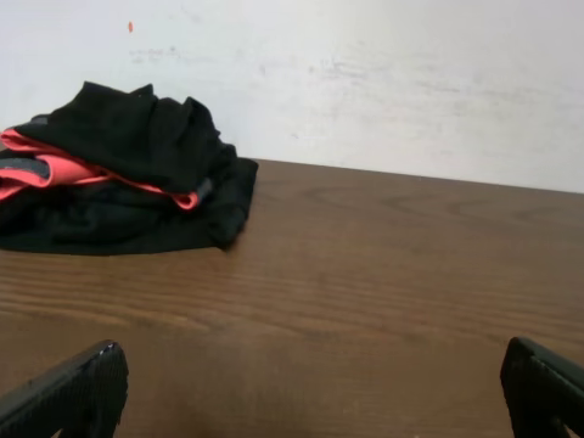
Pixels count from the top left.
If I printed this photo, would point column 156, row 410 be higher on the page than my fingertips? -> No.
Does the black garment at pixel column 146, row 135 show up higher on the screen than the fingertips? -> Yes.
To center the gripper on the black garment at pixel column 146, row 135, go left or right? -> For the black garment at pixel column 146, row 135, it's left.
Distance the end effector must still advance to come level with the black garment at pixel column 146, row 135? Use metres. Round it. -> Roughly 0.31 m.
